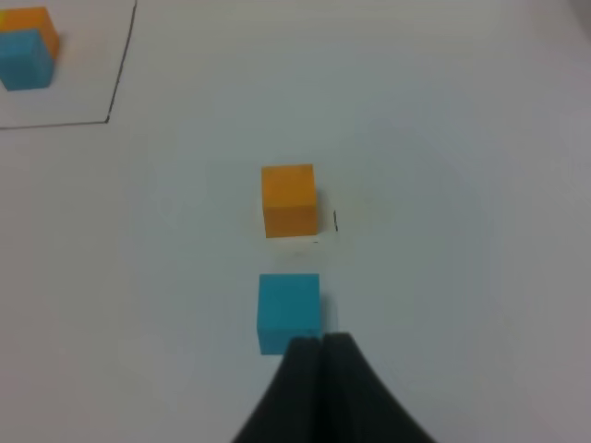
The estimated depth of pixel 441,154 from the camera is 478 mm.
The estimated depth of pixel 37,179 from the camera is 475 mm.
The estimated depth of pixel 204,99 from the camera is 529 mm.
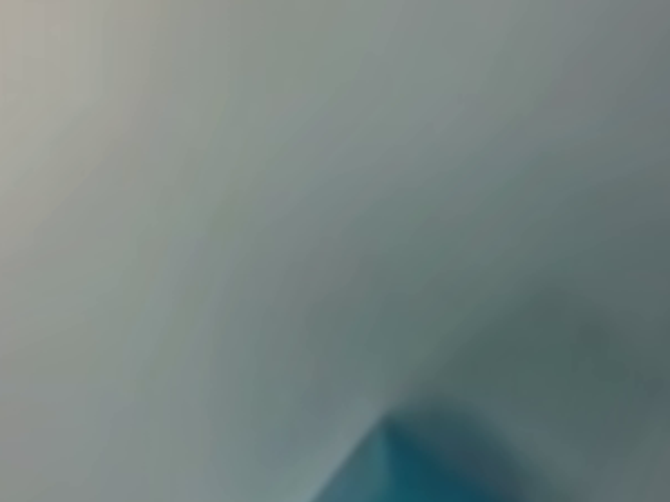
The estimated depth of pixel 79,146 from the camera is 255 mm.
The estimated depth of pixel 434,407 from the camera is 267 mm.
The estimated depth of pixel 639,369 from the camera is 267 mm.
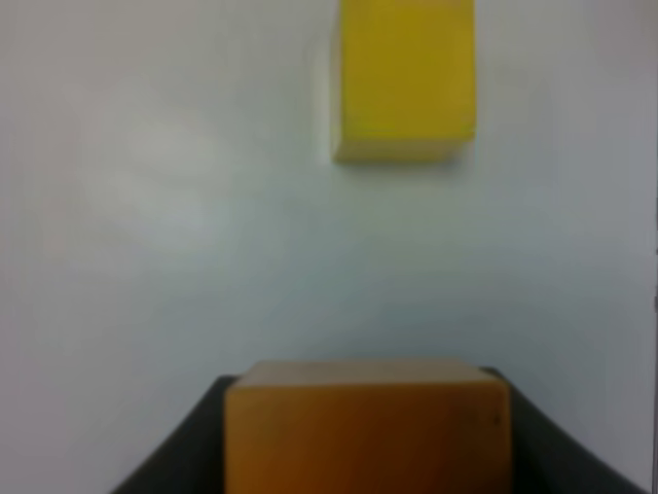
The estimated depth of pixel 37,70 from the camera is 203 mm.
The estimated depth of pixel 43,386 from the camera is 197 mm.
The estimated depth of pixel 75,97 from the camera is 204 mm.
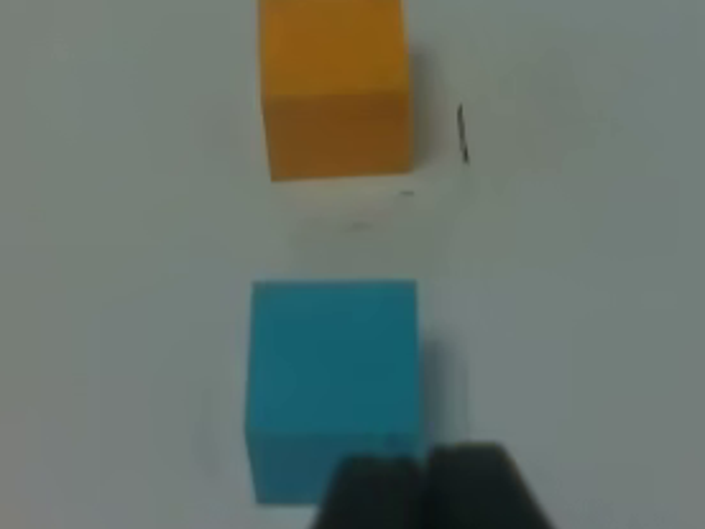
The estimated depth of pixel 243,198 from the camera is 427 mm.
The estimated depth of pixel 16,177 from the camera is 434 mm.
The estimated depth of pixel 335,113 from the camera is 408 mm.
